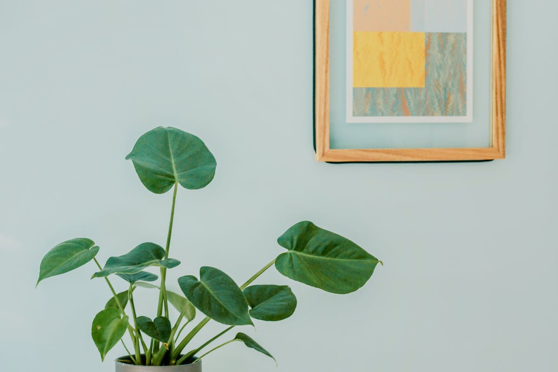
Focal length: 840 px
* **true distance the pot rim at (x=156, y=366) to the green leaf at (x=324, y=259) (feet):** 1.0
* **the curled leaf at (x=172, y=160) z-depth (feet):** 4.4
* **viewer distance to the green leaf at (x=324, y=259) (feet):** 4.3
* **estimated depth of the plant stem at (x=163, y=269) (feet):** 4.4
